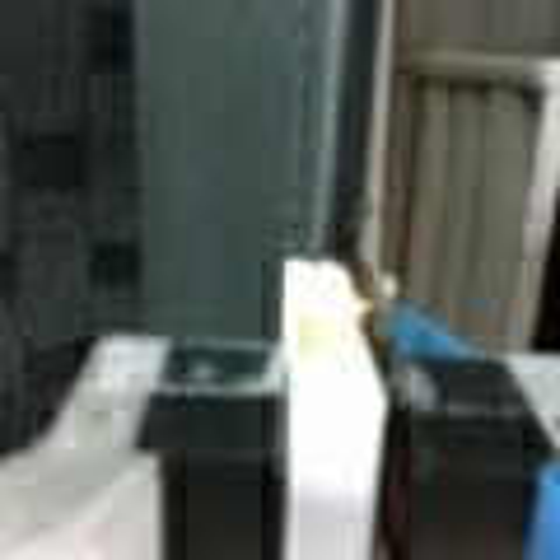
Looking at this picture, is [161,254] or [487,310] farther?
[487,310]

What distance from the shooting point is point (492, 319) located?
33.7 centimetres

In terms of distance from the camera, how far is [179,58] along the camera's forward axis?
262 millimetres

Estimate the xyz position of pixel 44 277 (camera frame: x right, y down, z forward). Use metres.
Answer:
(-0.139, -0.013, 0.383)

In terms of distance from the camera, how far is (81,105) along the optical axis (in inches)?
13.83

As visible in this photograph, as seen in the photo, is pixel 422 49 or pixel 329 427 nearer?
pixel 329 427

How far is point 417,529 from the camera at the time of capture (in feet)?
0.217

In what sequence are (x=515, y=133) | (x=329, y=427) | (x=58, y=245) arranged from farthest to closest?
(x=58, y=245)
(x=515, y=133)
(x=329, y=427)

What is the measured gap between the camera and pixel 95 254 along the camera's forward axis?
0.388m

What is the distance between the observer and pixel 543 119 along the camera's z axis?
1.050 ft

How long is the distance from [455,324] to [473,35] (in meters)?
0.149

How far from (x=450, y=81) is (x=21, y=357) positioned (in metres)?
0.278

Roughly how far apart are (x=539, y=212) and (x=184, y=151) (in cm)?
16.2

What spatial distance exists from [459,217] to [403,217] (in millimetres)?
35

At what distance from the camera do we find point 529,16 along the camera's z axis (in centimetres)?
34.5

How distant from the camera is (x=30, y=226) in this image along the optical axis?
367 millimetres

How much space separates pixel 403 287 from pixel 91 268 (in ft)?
0.564

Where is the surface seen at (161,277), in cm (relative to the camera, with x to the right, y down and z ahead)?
(-5.4, -0.9, 26.7)

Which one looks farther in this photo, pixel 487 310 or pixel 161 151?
pixel 487 310

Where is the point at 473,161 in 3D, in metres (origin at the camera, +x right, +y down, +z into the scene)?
(0.085, -0.071, 0.355)

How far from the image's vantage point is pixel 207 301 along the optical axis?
255 millimetres

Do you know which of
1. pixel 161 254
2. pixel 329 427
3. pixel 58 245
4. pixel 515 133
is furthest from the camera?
pixel 58 245

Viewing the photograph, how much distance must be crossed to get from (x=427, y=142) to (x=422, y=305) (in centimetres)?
8.8
